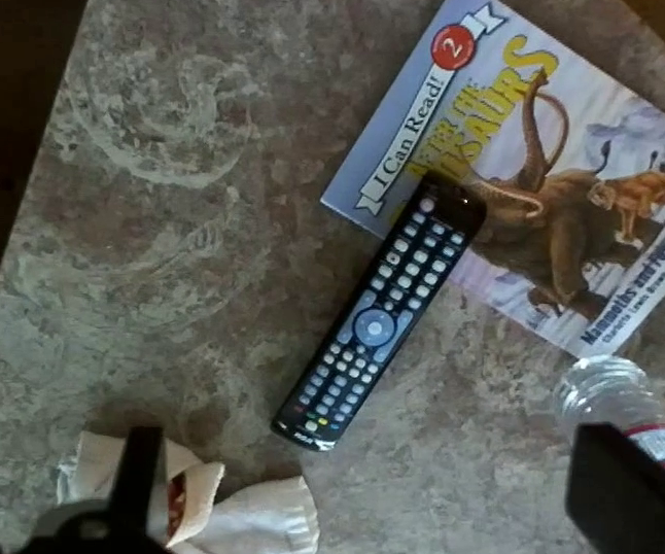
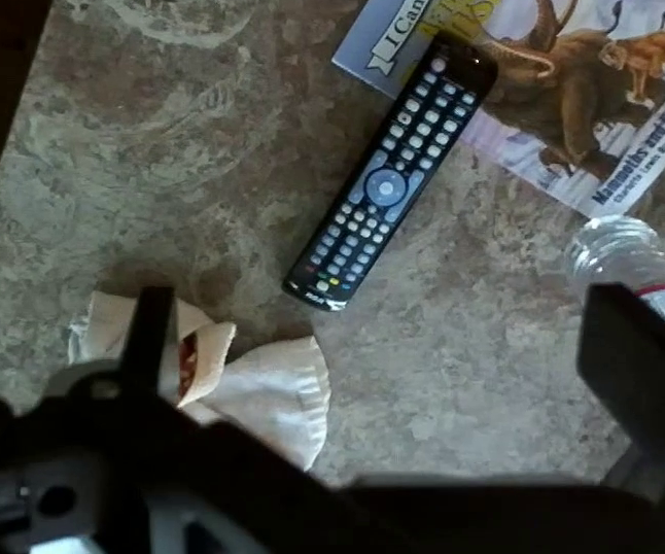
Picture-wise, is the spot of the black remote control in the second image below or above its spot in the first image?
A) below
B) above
B) above
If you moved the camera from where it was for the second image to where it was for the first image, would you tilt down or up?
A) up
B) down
A) up
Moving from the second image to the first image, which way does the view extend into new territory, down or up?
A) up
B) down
A) up
